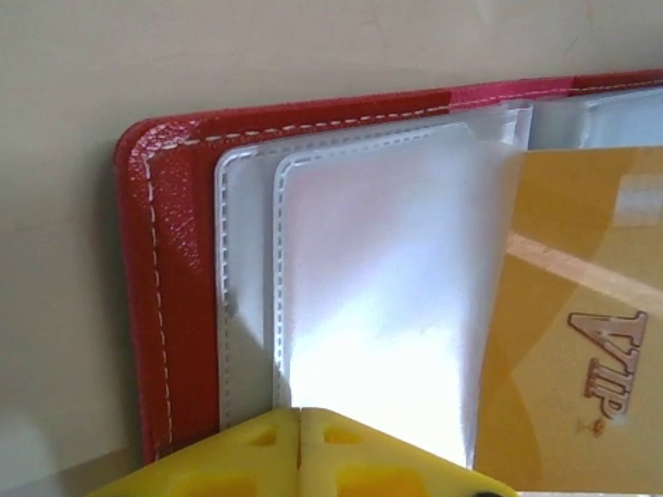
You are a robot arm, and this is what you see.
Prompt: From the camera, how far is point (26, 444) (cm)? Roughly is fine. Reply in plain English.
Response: It's roughly 7 cm from the lens.

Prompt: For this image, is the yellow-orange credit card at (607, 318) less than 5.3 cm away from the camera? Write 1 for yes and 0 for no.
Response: 0

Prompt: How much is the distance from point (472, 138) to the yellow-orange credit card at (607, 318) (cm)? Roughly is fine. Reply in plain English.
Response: They're about 5 cm apart.

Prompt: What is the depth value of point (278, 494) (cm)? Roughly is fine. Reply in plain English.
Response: It's roughly 7 cm from the lens.

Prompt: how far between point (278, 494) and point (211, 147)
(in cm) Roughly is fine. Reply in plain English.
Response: Close to 4 cm.

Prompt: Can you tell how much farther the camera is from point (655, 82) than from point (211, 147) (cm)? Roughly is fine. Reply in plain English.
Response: Something like 7 cm.

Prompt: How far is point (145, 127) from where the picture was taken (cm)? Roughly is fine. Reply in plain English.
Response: 6 cm or so.

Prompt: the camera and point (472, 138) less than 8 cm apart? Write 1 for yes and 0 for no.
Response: 0

